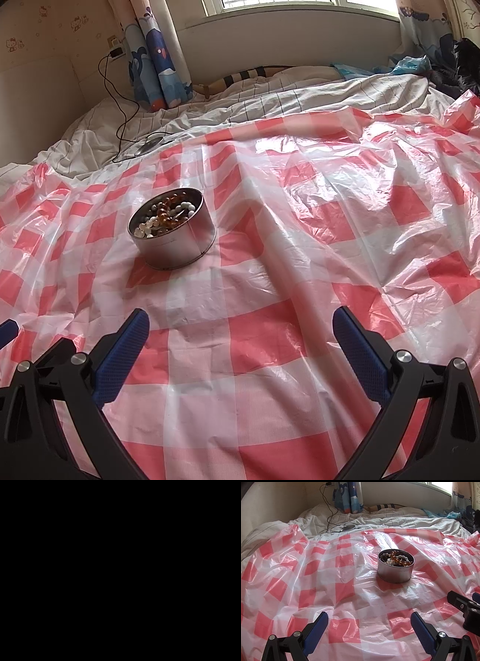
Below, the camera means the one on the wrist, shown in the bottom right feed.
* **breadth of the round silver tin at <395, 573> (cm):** 8.7
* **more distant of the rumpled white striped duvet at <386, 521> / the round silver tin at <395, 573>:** rumpled white striped duvet
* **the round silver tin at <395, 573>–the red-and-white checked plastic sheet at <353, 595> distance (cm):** 10.8
